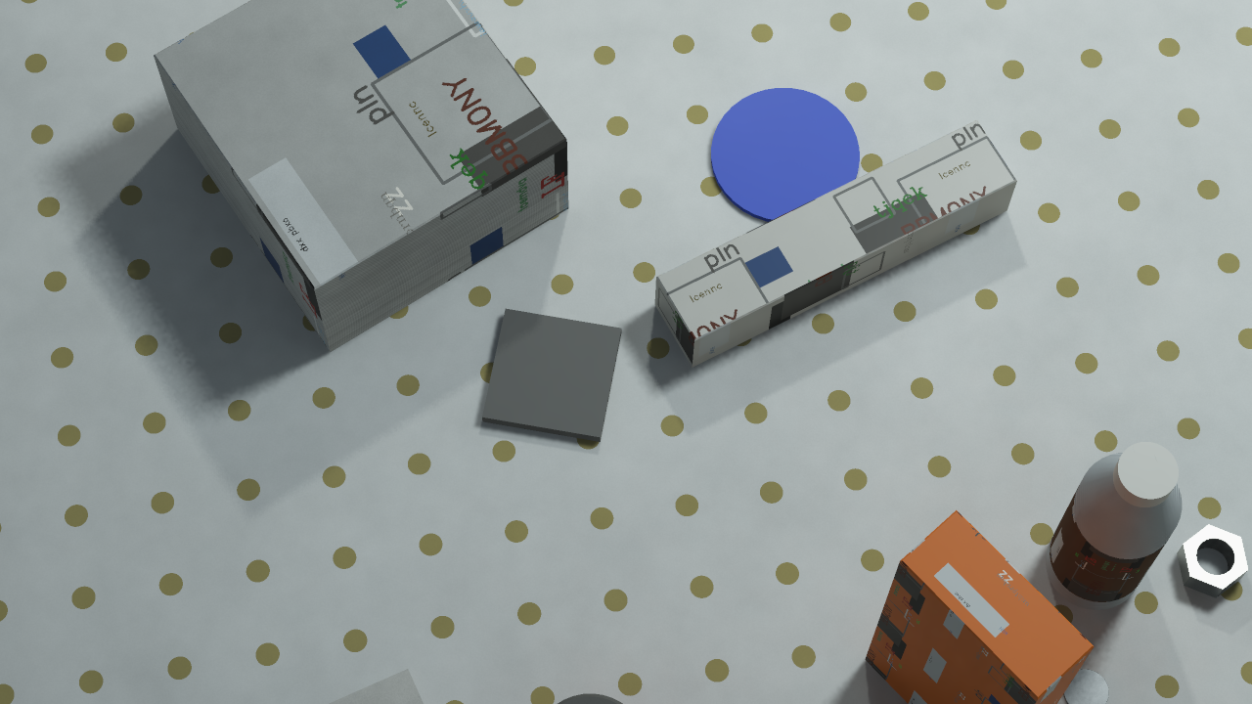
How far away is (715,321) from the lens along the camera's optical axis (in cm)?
142.7

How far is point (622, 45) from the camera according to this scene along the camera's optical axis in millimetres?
1538

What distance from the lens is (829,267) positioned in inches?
56.69

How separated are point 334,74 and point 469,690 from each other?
0.345 metres

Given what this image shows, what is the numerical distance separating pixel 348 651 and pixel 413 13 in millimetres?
354

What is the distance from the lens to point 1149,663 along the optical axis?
4.586 feet

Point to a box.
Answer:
(366, 146)

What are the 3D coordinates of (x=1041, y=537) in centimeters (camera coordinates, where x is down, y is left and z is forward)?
(10.2, -22.8, 142.4)

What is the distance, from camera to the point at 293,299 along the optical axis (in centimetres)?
147.4

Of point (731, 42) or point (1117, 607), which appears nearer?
point (1117, 607)

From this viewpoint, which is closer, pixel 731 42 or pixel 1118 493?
pixel 1118 493

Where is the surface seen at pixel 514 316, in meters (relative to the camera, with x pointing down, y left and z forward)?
(-0.020, 0.063, 1.463)

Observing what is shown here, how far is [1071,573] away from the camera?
4.516ft

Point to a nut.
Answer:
(1221,545)

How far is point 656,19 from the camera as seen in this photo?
5.067 ft

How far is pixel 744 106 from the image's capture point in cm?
151.9

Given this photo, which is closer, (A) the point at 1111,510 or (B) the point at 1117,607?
(A) the point at 1111,510

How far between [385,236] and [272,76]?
116mm

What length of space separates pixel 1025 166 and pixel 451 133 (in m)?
0.341
